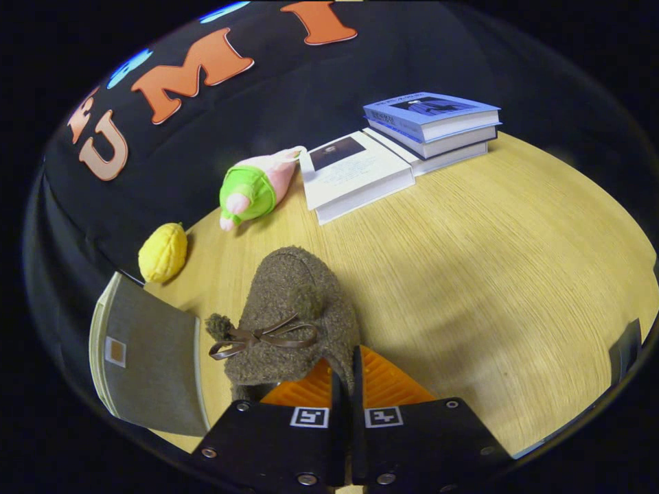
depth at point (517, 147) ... 10.6 inches
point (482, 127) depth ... 9.6 inches
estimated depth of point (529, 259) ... 6.7 inches
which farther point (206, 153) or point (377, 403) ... point (206, 153)
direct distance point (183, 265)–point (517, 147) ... 32.1 inches
